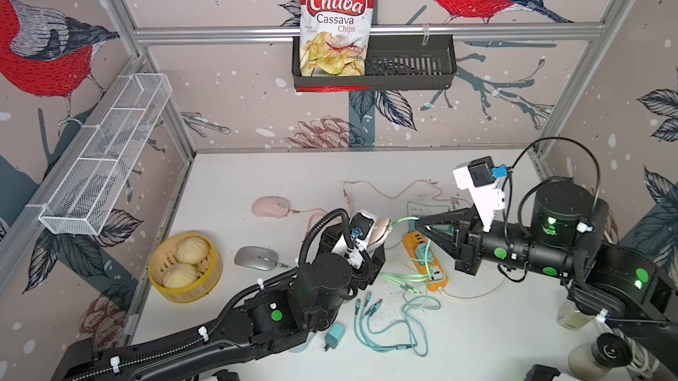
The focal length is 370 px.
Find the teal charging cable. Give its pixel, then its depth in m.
(398, 336), 0.851 m
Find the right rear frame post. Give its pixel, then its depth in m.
(557, 112), 1.143 m
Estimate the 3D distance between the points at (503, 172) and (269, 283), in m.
0.370
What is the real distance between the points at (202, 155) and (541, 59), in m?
1.084
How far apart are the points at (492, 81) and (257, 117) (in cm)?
73.4
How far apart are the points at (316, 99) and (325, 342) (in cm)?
69.4
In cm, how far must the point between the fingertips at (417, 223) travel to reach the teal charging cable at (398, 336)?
41.5
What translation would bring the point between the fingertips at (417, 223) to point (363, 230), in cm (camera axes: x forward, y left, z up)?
0.1, 8.1, -1.1
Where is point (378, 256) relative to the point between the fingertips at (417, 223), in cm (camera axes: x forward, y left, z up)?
5.8, 5.4, -6.2
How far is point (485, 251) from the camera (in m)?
0.488
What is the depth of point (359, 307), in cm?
89.0
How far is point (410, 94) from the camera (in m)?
1.135
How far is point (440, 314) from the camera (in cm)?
87.4
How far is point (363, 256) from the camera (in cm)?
55.5
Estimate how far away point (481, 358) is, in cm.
82.2
